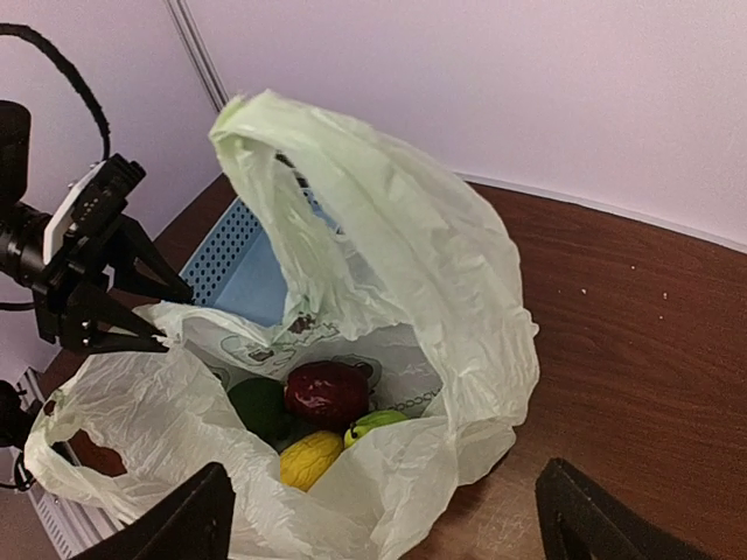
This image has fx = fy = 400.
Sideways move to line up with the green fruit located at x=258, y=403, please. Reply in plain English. Probably 12.5 cm to the left.
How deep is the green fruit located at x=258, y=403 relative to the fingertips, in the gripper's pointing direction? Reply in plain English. 23.1 cm from the fingertips.
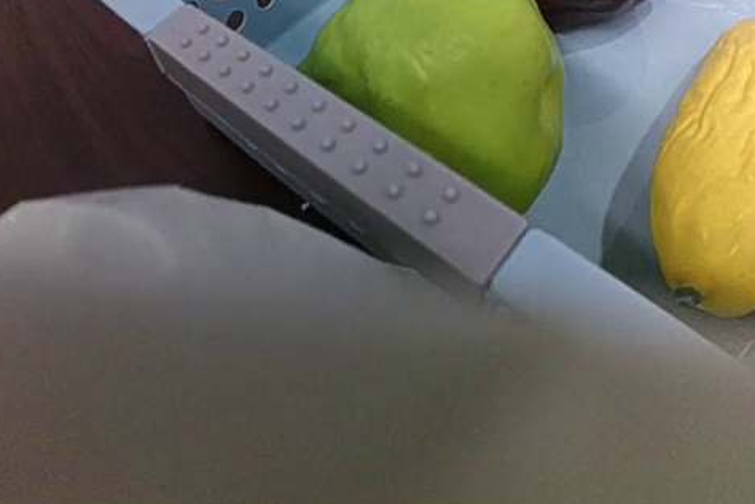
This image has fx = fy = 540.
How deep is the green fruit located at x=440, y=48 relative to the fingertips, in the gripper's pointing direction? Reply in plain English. 4.7 cm from the fingertips.
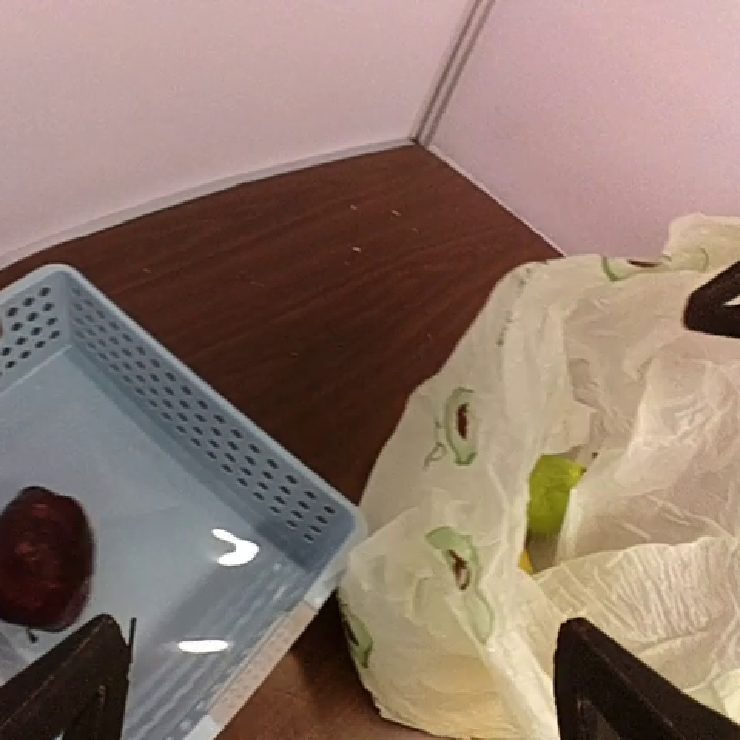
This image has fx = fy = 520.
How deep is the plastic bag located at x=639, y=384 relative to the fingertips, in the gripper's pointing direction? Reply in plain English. 18.5 cm from the fingertips.
